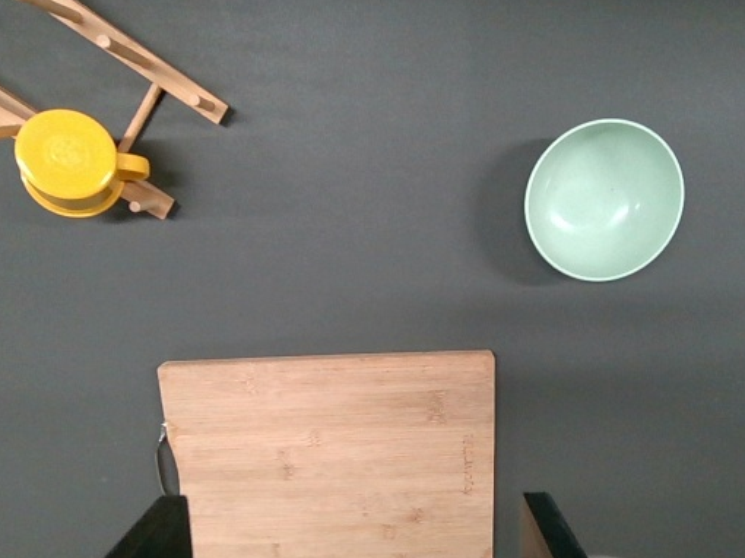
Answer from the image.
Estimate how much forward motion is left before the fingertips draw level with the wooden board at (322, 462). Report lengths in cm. 40.7 cm in the pointing direction.
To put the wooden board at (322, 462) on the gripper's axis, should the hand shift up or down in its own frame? It's down.
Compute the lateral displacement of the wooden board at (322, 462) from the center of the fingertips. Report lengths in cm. 6.3 cm to the left, roughly.
